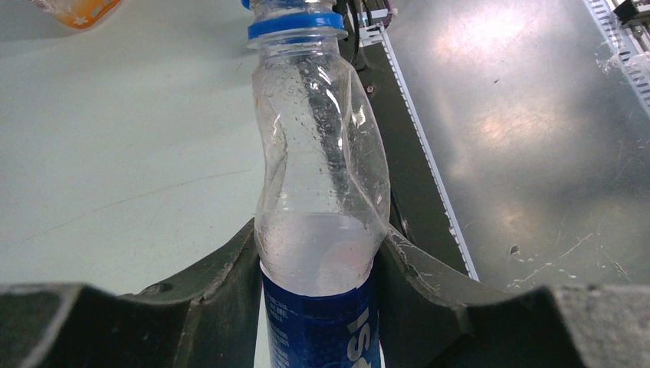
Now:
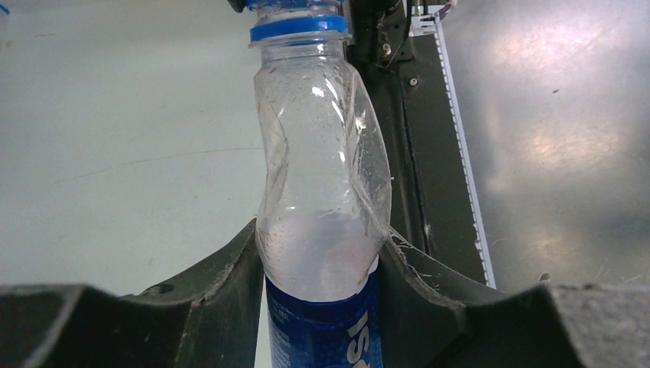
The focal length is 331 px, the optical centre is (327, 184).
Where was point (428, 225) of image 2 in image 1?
[404, 220]
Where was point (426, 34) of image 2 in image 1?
[374, 43]
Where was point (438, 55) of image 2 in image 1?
[388, 61]
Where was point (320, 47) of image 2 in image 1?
moved
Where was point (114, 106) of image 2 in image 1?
[78, 152]
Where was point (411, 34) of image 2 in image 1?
[361, 45]
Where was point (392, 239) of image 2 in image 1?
on the gripper
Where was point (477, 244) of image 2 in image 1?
[452, 230]
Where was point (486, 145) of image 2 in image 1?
[444, 138]
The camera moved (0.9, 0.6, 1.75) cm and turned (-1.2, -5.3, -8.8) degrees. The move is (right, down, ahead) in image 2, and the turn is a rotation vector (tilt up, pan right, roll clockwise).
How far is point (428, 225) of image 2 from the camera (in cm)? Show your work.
In image 1: (404, 220)
Lens distortion: small
Without the rotation = (404, 220) rotated by (1.2, 5.3, 8.8) degrees = (431, 228)
Parallax in x = 431 − 428 = 3 px, too small to triangulate
Estimated depth ≈ 37.5 cm
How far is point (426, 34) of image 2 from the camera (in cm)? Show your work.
In image 1: (374, 43)
Lens distortion: small
Without the rotation = (374, 43) rotated by (1.2, 5.3, 8.8) degrees = (429, 43)
Parallax in y = 43 − 34 = 9 px, too small to triangulate
Estimated depth ≈ 43.6 cm
